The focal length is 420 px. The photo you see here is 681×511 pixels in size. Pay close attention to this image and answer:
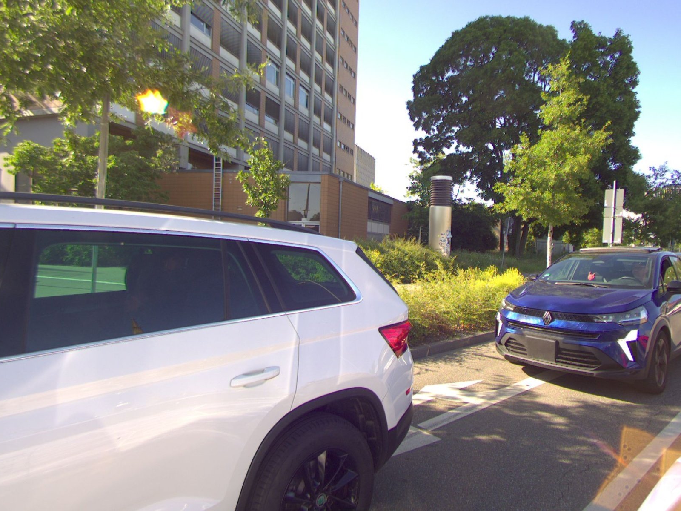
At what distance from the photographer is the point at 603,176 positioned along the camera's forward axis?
31267 mm

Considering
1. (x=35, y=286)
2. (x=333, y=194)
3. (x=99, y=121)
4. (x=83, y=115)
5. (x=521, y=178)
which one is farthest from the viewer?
(x=333, y=194)

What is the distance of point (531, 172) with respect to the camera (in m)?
10.8

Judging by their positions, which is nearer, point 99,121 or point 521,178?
point 99,121

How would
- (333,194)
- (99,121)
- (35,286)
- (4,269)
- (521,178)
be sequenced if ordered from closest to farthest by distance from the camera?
(4,269), (35,286), (99,121), (521,178), (333,194)

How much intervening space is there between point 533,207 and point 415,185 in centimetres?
1203

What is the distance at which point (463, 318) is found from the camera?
7.54m

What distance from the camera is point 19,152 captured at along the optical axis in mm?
18976

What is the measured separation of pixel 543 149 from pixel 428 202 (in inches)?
465

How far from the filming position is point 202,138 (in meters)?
4.62

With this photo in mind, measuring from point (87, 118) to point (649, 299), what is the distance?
6.11 m

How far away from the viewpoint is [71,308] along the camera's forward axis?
266 cm

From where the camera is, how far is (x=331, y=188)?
912 inches

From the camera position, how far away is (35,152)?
19723 millimetres

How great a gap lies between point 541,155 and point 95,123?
10.1 m

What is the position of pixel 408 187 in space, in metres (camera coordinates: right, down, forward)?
(3.65, -3.49, 22.50)

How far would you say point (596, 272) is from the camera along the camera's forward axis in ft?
18.7

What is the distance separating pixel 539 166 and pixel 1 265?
11.1 metres

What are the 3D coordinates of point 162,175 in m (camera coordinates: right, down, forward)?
(-10.56, -4.58, 25.44)

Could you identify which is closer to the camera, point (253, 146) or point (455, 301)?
point (253, 146)

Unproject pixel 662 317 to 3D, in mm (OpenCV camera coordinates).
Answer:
(3457, 632, 4439)

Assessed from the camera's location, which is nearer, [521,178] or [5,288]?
[5,288]

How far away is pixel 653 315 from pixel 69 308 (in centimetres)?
529
